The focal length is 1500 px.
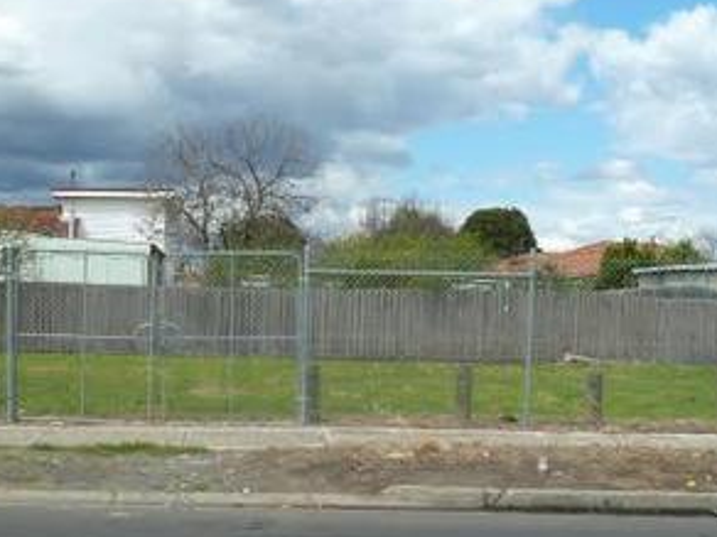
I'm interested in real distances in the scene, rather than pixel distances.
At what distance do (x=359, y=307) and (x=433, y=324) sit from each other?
1.60 m

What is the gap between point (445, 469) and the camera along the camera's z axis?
42.9 feet

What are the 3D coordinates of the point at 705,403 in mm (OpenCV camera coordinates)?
(4847, 1888, 21807)

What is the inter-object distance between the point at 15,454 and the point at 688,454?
619 cm

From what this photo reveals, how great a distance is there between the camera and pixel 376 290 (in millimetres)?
31036

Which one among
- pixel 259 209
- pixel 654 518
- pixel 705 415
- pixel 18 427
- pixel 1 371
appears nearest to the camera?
pixel 654 518

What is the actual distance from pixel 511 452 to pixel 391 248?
92.9 ft

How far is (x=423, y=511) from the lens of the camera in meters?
12.1

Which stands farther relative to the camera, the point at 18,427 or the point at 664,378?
the point at 664,378

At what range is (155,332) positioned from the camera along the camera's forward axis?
1714 centimetres

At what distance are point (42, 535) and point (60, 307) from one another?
21415mm

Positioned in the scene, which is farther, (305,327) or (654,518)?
(305,327)

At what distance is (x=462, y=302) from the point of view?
31774mm

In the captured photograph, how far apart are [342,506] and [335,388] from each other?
35.6 ft

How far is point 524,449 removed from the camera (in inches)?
560

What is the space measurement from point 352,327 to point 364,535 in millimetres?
20256

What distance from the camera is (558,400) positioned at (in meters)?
21.6

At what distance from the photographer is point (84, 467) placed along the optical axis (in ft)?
43.0

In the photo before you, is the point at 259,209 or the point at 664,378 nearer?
the point at 664,378

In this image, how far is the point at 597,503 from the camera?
40.7 feet

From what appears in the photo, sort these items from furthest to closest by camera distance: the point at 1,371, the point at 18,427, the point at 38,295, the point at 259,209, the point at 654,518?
1. the point at 259,209
2. the point at 38,295
3. the point at 1,371
4. the point at 18,427
5. the point at 654,518

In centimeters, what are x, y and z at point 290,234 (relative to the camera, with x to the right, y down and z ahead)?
(-250, -127, 5564)

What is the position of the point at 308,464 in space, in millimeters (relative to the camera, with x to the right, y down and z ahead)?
(-448, 1729, 13301)
